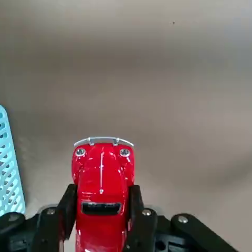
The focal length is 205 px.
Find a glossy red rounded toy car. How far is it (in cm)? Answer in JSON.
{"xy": [102, 210], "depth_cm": 12.6}
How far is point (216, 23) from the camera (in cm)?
37.1
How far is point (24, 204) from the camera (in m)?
0.43
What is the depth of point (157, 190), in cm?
45.0
